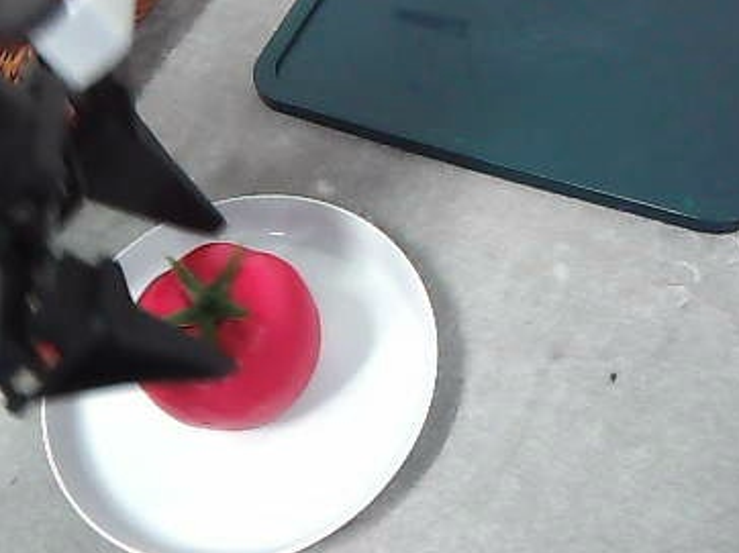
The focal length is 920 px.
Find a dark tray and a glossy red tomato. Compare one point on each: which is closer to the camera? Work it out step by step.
Dark tray: pixel (642, 68), depth ≈ 43.6 cm
Glossy red tomato: pixel (233, 296), depth ≈ 36.9 cm
Compare the depths: 36.9 < 43.6
Closer to the camera: glossy red tomato
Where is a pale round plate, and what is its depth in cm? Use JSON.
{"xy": [174, 492], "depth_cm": 41.0}
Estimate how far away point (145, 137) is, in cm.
36.9
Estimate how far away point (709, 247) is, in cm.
39.4
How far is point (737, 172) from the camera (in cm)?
39.9
